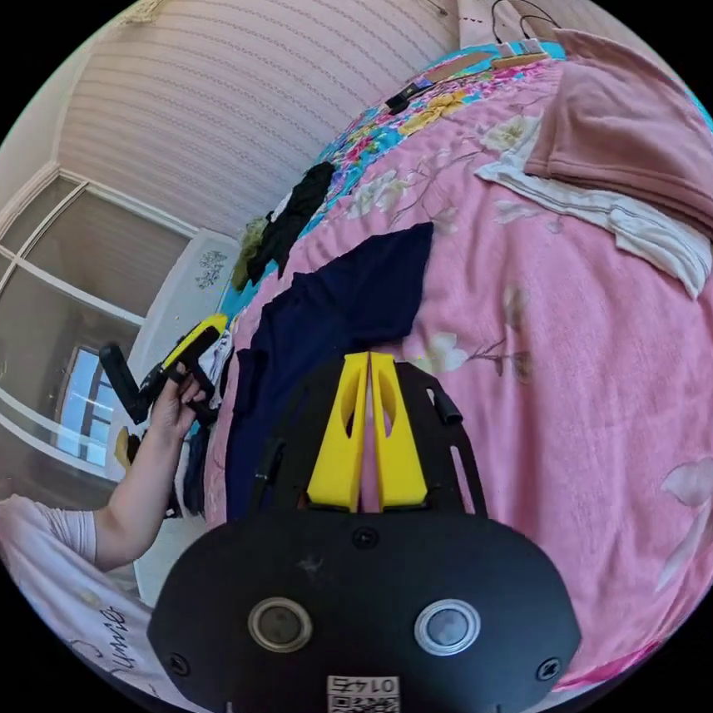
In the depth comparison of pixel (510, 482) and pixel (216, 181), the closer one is pixel (510, 482).
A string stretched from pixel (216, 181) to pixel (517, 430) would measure 188.6 cm.
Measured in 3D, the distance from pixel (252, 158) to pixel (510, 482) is 176.8 cm.
